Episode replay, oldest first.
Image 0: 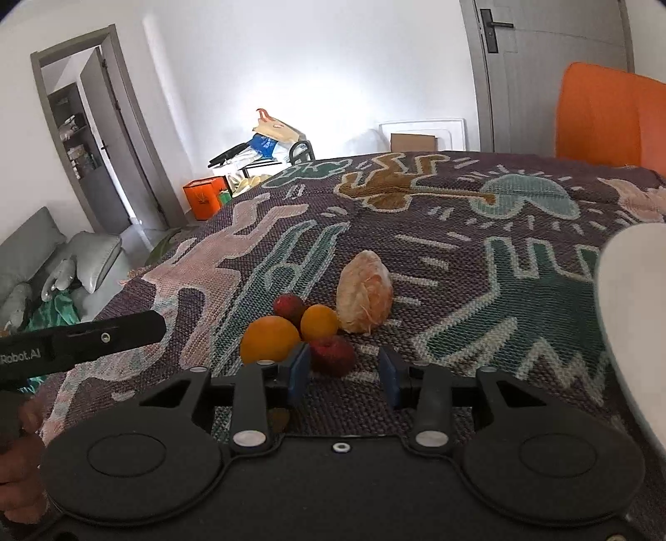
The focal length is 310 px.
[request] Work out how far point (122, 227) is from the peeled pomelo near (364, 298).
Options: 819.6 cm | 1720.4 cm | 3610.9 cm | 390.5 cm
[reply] 390.5 cm
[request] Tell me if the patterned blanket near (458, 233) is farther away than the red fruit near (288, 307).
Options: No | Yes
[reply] Yes
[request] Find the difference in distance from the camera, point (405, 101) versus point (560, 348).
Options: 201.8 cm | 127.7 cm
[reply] 127.7 cm
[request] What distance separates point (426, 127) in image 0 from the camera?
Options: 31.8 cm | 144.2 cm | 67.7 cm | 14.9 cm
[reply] 144.2 cm
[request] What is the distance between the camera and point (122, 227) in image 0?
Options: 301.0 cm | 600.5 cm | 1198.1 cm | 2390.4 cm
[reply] 301.0 cm
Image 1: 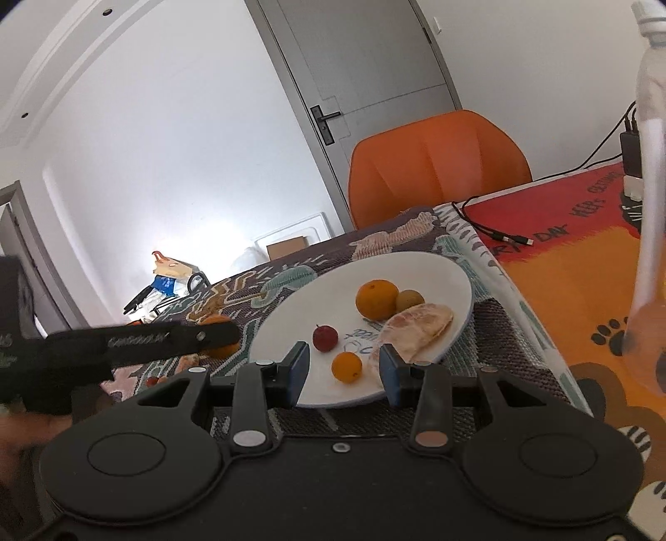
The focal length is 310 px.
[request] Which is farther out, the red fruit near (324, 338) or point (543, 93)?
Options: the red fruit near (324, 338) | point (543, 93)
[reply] point (543, 93)
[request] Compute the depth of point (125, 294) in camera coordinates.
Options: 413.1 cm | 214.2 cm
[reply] 214.2 cm
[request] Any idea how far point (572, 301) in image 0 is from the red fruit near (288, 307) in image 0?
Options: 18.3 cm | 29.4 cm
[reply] 18.3 cm
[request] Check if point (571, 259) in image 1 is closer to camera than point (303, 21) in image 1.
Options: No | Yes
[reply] Yes
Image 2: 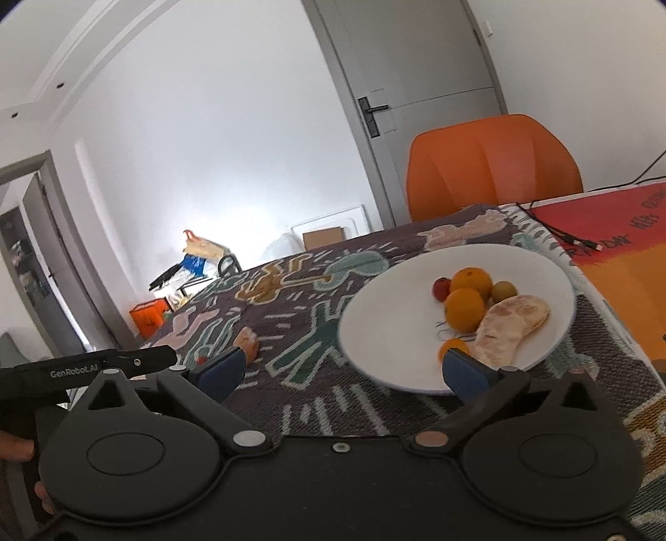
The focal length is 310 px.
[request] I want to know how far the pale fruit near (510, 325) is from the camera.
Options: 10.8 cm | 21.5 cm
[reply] 21.5 cm
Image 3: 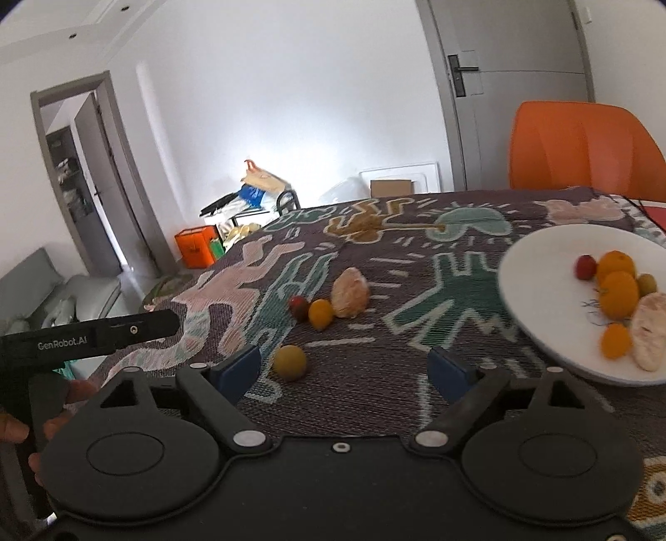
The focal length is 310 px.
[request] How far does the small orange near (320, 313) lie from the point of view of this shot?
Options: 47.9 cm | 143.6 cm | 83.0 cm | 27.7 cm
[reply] 27.7 cm
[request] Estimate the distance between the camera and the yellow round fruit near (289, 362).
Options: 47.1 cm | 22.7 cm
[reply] 22.7 cm
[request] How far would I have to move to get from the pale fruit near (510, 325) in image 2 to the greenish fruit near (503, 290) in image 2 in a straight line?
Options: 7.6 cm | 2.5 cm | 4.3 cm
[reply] 4.3 cm
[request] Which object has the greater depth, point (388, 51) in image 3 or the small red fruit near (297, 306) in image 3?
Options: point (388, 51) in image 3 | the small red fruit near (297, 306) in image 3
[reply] point (388, 51) in image 3
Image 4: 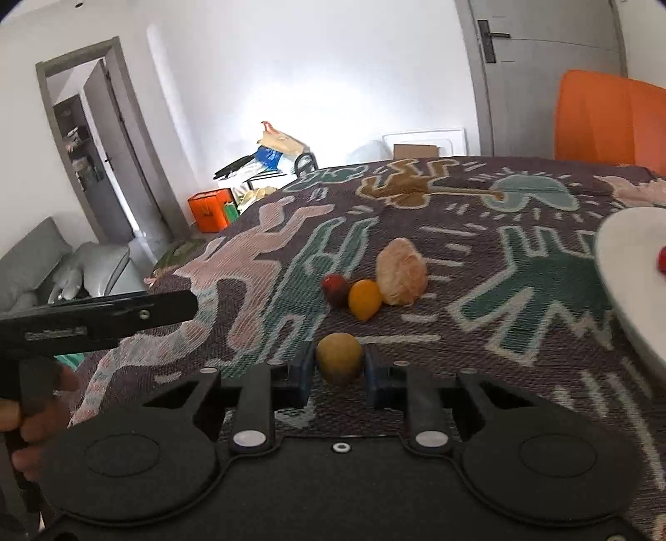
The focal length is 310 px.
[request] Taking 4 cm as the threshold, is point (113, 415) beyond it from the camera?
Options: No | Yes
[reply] Yes
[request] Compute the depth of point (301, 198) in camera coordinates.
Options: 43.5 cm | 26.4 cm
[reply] 43.5 cm
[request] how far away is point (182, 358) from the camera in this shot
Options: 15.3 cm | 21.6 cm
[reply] 21.6 cm
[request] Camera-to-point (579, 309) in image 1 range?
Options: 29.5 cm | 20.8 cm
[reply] 20.8 cm
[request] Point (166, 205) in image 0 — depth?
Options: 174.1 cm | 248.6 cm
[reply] 248.6 cm
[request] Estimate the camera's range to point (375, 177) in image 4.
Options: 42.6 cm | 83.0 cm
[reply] 42.6 cm
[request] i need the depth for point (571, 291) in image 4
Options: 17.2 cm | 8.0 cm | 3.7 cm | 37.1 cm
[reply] 17.2 cm
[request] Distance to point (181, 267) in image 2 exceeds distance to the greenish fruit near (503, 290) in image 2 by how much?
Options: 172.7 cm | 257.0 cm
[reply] 172.7 cm
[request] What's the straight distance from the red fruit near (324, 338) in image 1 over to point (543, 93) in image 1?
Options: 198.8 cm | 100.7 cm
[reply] 100.7 cm
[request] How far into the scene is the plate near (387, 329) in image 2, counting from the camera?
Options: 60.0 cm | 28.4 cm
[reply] 28.4 cm
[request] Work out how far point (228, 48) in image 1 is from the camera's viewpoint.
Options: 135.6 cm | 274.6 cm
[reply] 135.6 cm
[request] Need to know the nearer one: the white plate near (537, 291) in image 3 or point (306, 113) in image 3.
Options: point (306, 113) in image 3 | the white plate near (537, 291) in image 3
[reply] the white plate near (537, 291) in image 3
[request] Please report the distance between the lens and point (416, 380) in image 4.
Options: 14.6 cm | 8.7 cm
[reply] 8.7 cm
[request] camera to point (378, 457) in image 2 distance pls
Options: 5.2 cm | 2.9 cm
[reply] 5.2 cm
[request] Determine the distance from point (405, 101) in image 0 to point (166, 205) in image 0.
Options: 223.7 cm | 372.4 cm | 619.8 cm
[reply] 223.7 cm
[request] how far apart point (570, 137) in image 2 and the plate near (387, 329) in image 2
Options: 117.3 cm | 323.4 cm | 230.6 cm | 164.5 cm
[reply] 117.3 cm
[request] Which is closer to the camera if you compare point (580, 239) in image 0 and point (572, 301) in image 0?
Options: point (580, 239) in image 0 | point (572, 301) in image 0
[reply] point (572, 301) in image 0
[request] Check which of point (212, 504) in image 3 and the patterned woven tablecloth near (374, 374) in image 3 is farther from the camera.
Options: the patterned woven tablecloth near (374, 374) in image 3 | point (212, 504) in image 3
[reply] the patterned woven tablecloth near (374, 374) in image 3
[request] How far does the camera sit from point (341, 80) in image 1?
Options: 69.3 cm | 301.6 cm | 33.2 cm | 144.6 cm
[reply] 144.6 cm
